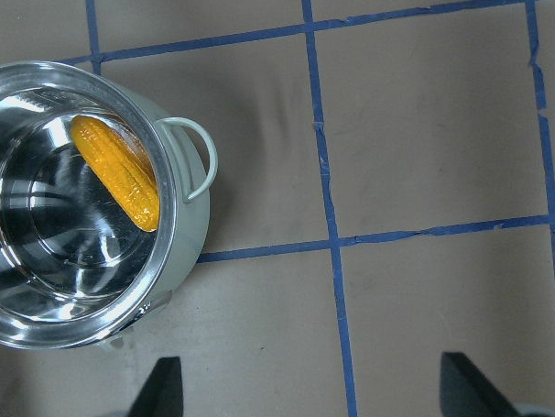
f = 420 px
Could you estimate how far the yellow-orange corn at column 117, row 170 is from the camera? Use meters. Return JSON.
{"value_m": 0.405}
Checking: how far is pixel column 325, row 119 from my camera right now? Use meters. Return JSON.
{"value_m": 0.465}
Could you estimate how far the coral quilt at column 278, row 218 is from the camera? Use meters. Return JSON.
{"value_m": null}
